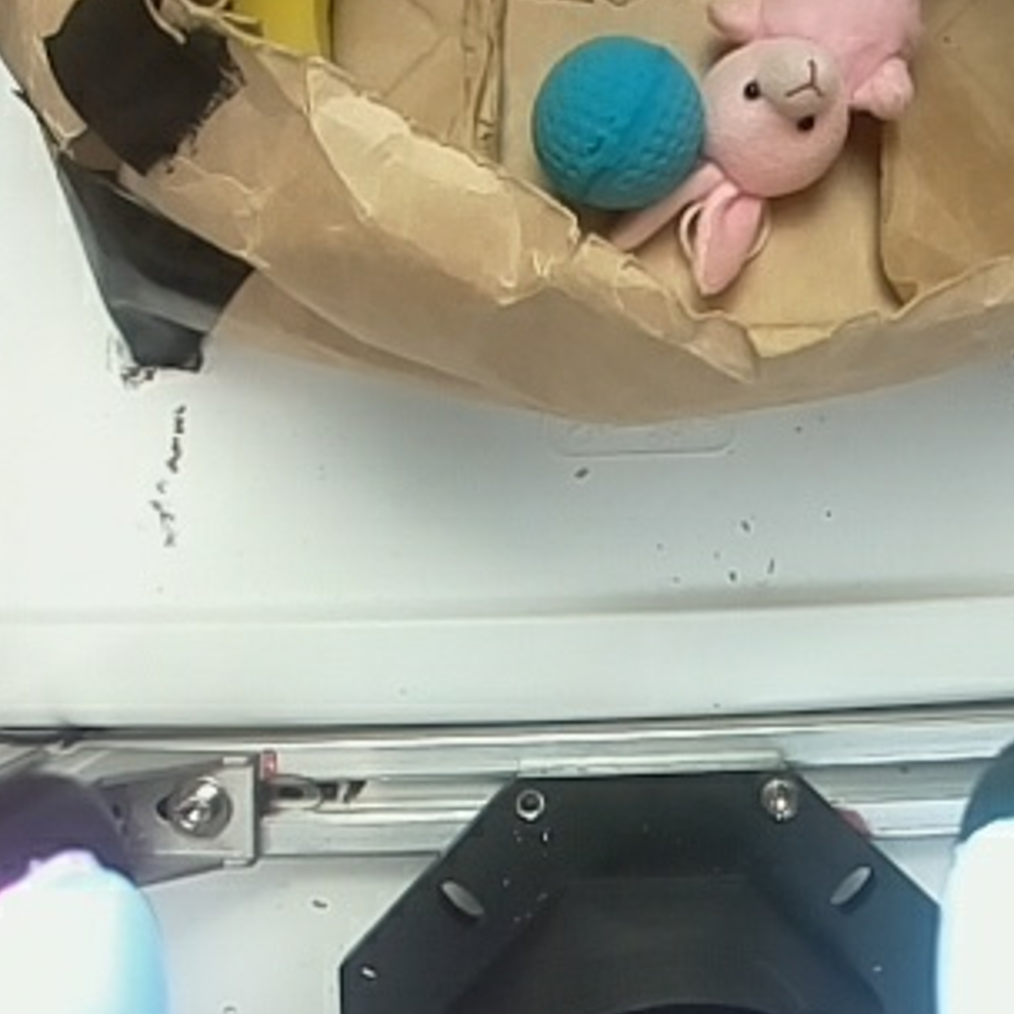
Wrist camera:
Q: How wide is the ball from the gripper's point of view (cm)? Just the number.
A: 3.8
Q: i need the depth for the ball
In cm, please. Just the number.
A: 24.7
